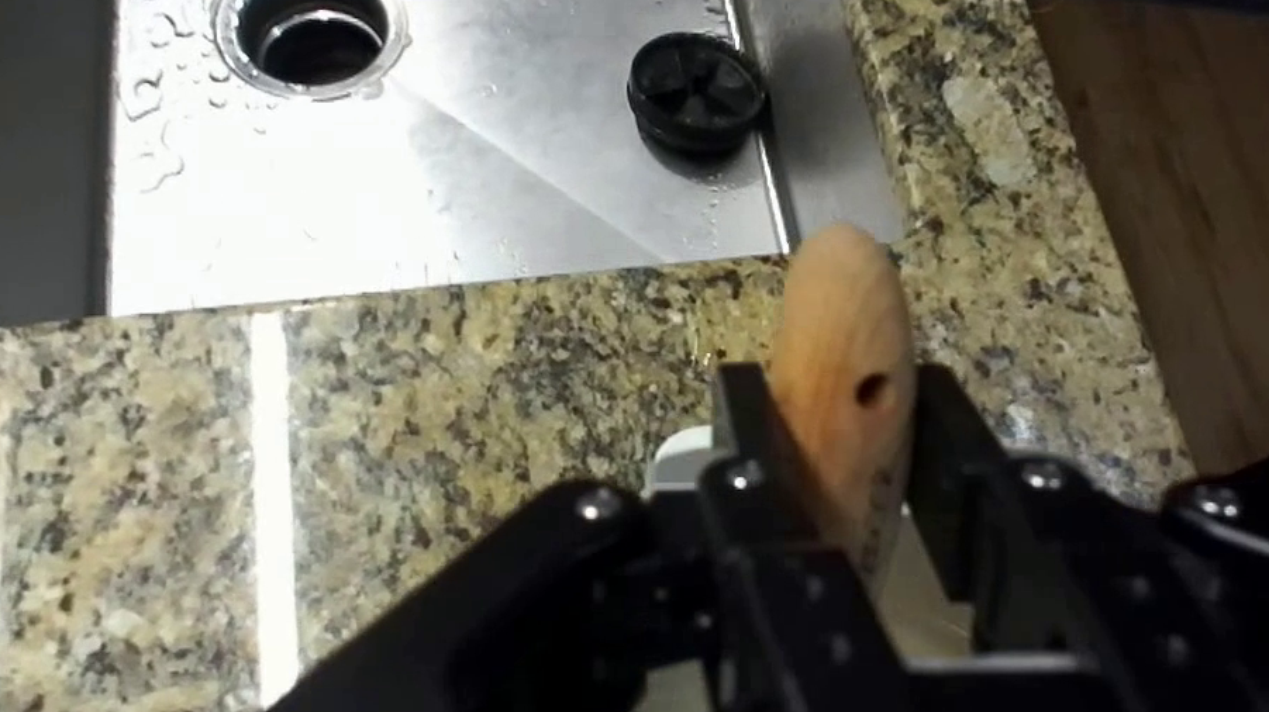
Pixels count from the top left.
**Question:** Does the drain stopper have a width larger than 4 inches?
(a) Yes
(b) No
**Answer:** (b) No

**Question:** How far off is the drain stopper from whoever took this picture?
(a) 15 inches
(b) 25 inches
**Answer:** (b) 25 inches

